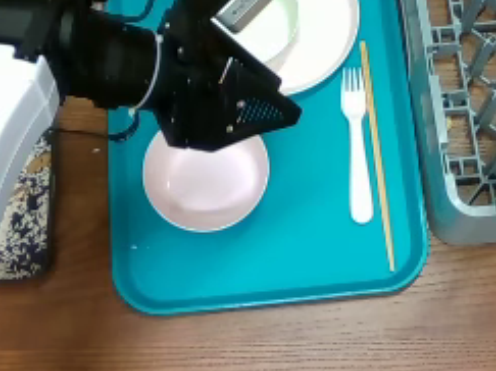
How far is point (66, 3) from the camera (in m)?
0.530
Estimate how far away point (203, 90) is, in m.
0.618
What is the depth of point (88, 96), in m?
0.629
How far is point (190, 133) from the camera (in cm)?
63.0
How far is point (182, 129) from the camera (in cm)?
62.6
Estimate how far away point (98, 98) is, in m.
0.625
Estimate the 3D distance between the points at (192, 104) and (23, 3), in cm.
14.2
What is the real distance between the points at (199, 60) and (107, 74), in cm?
6.1
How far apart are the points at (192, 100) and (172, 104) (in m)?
0.028
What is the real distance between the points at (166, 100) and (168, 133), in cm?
2.2
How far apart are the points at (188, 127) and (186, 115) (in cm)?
1.1
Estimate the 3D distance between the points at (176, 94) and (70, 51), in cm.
11.6
